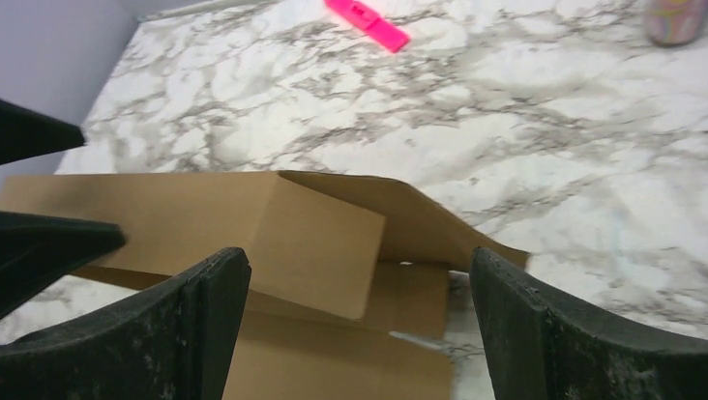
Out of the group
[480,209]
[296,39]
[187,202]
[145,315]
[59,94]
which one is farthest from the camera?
[59,94]

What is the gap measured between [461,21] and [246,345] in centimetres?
40.4

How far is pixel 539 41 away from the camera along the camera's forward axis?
0.41 m

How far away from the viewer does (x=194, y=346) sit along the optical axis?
0.11 metres

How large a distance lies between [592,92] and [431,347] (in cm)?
26.1

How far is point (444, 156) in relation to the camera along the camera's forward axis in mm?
394

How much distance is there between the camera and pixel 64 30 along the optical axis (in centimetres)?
71.8

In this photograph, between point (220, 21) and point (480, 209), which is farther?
point (220, 21)

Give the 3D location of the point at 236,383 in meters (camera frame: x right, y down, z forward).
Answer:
(-0.106, 0.166, 0.381)

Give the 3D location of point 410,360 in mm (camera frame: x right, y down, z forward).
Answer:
(45, 126, 325)

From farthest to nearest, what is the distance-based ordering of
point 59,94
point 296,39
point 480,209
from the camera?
point 59,94, point 296,39, point 480,209

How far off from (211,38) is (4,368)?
680 millimetres

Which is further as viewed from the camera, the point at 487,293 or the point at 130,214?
the point at 130,214

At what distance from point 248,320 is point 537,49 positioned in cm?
38.4

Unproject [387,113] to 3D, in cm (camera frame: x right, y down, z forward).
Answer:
(3.6, -9.1, 44.5)

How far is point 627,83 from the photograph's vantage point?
0.35m

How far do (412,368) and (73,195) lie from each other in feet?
0.87

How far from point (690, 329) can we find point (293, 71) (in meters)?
0.48

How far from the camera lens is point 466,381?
30.4 centimetres

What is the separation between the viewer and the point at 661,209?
29.9 cm

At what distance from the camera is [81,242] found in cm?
20.9

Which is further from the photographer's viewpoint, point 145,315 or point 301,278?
point 301,278

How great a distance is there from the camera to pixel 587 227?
0.31 m
